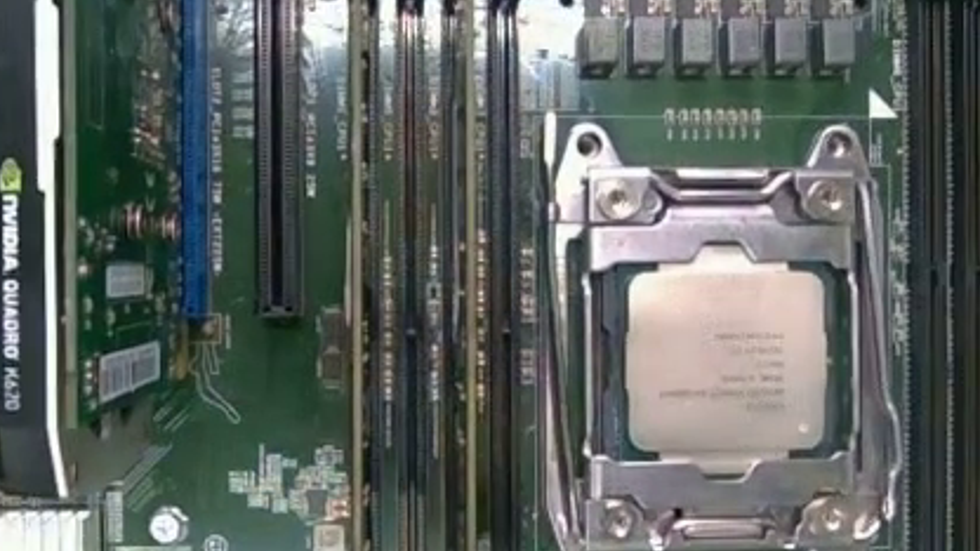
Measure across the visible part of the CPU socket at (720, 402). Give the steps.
True size ≈ 8.2 cm
Edges: (720, 170), (720, 549)
Apparent size = 549 − 170 = 379 px
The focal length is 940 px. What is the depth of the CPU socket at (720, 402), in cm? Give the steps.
Depth = focal length × true size / apparent size = 940 × 8.2 / 379 = 20.3 cm
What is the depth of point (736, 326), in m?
0.200
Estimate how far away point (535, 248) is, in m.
0.206
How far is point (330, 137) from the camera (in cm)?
20.5
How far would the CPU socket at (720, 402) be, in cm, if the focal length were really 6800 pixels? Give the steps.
Depth = focal length × true size / apparent size = 6800 × 8.2 / 379 = 147.1 cm
